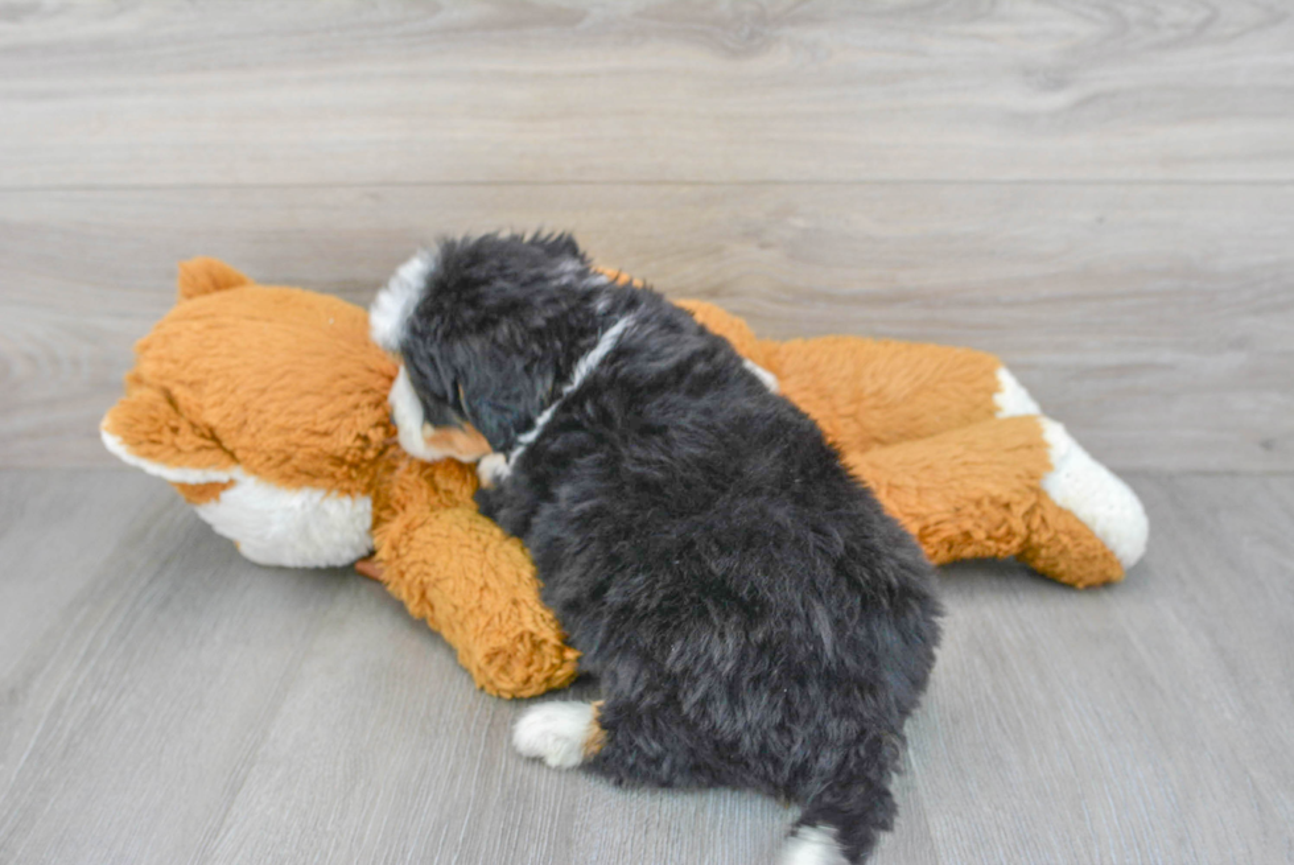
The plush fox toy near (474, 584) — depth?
Approximately 57.1 cm
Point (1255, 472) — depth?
Approximately 74.9 cm
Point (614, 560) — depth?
Approximately 51.6 cm
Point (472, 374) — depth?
Approximately 53.7 cm
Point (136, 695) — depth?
Approximately 58.6 cm
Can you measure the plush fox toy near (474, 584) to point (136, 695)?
Approximately 17.9 cm
